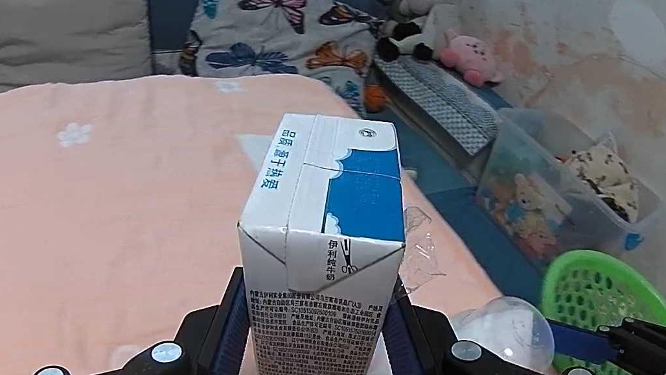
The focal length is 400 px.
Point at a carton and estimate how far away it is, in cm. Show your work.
Location: (321, 220)
Edge pixels: (242, 260), (398, 267)
Size in the image = sqrt((398 - 242)^2 + (267 - 260)^2) = 156 px
Physical size ≈ 3.8 cm
Depth = focal length * physical size / size in the image = 400 * 3.8 / 156 = 9.7 cm
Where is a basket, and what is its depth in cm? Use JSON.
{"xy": [588, 290], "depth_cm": 40.9}
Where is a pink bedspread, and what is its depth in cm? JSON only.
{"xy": [26, 229], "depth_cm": 26.0}
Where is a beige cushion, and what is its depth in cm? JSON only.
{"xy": [59, 15], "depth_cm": 83.4}
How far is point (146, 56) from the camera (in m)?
1.030
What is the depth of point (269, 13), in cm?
109.7
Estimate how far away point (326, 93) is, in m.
0.561
